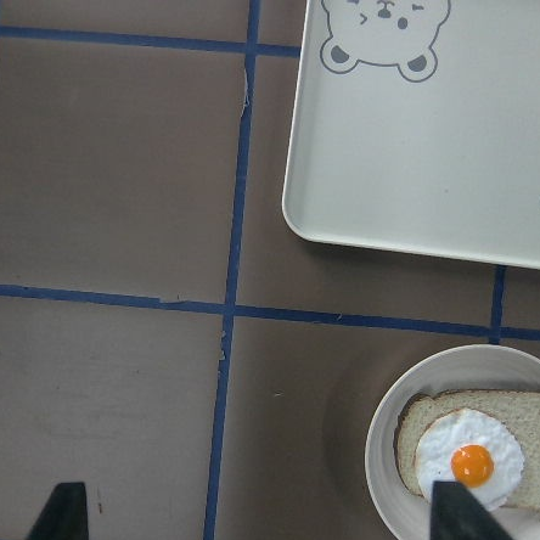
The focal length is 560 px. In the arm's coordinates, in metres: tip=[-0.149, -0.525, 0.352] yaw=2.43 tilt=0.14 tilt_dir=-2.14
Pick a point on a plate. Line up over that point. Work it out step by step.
Plate: at (381, 450)
Going straight down, the gripper lands at: (236, 368)
Error right in the image: about 0.126 m
Error up in the image: about -0.074 m
Image right, in the arm's axes = (cos(yaw), sin(yaw)) = (cos(2.43), sin(2.43)) = (-0.757, 0.653)
Image up, in the arm's axes = (-sin(yaw), cos(yaw)) = (-0.653, -0.757)
Move = error right * image right + error up * image up = 0.126 * (-0.757, 0.653) + (-0.074) * (-0.653, -0.757) = (-0.047, 0.138) m
New position = tip + move = (-0.149, -0.525) + (-0.047, 0.138) = (-0.196, -0.387) m
Length of the move = sqrt((-0.047)^2 + 0.138^2) = 0.146 m
Lined up to begin with (within 0.02 m)? 0.146 >= 0.02, so no
